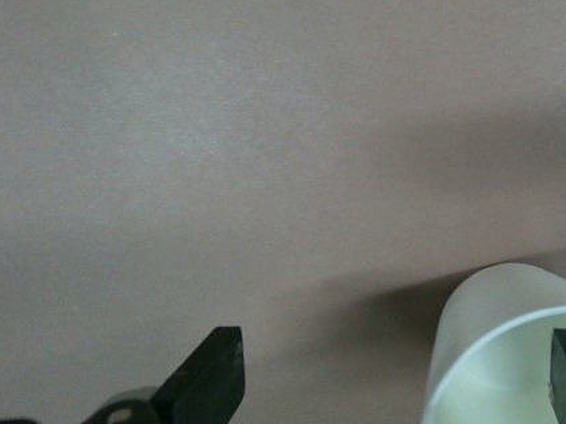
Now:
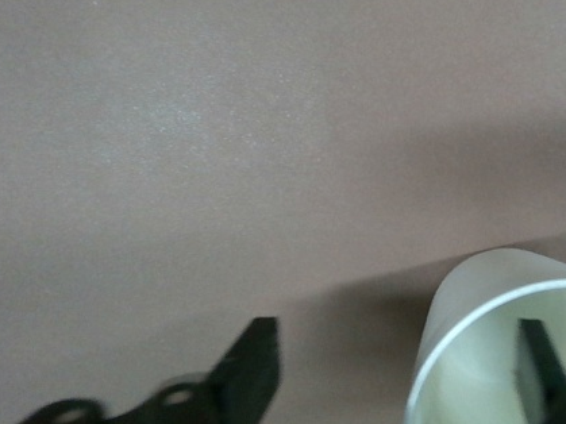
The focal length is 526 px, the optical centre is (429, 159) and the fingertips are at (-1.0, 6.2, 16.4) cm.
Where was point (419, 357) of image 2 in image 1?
[434, 370]
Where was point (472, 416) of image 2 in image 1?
out of view
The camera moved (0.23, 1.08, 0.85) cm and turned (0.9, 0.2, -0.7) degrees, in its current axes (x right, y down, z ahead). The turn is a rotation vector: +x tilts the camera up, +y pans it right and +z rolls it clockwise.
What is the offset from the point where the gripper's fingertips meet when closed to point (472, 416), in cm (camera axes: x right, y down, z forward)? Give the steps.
Same point in image 1: out of view, so can't triangulate
Depth ~ 18.8 cm
Right of the camera = (x - centre x) * depth / focal length = (472 - 429) * 18.8 / 526 = 1.5 cm
Down from the camera = (y - centre y) * depth / focal length = (416 - 159) * 18.8 / 526 = 9.2 cm
From the fingertips = (right, down, depth) - fingertips = (1.5, 9.2, 18.8) - (-1.0, 6.2, 16.4) = (2.5, 3.0, 2.4) cm
Would the fingertips close on that exact spot? no
